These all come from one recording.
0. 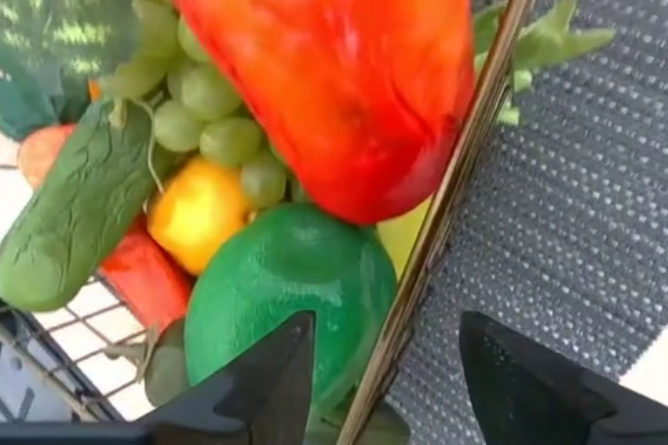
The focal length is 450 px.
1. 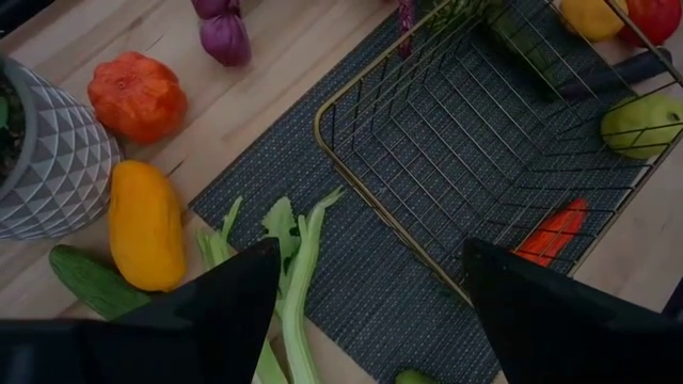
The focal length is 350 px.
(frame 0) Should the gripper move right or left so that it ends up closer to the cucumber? Left.
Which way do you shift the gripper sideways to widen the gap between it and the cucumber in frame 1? Right.
